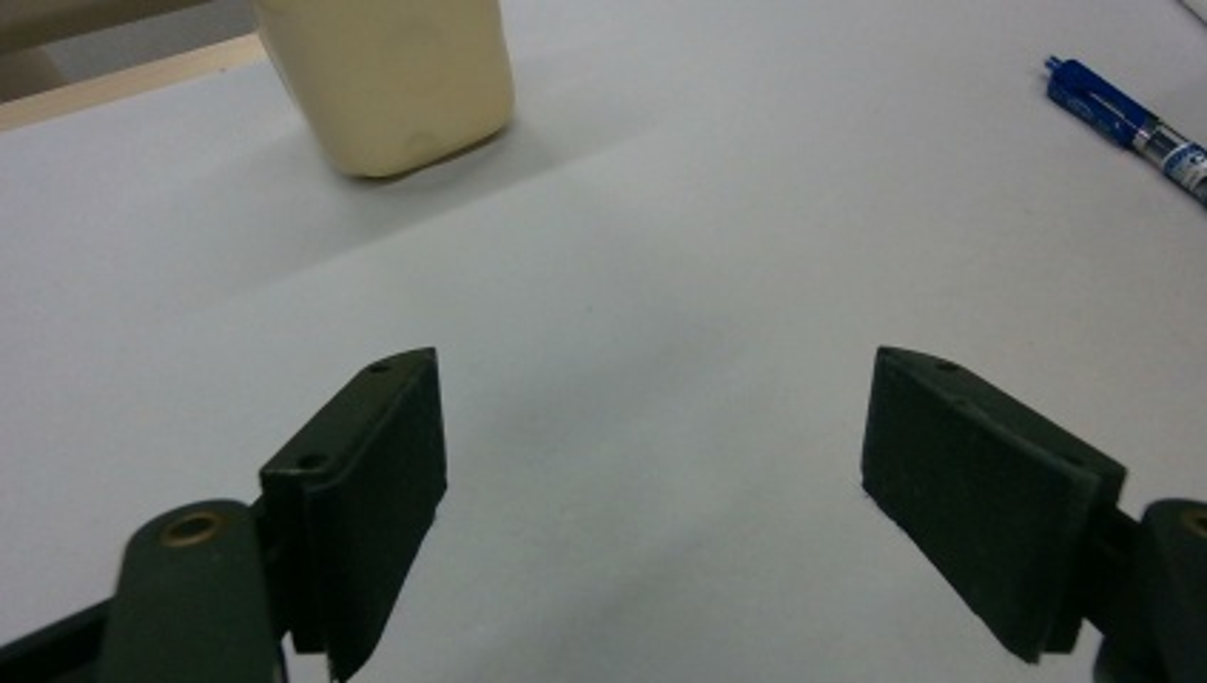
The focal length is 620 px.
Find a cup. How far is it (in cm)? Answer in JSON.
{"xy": [385, 78], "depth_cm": 21.9}
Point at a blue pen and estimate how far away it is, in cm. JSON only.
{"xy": [1134, 129], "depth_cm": 23.1}
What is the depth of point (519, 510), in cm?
15.9
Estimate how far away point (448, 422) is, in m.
0.18
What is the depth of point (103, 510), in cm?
16.6
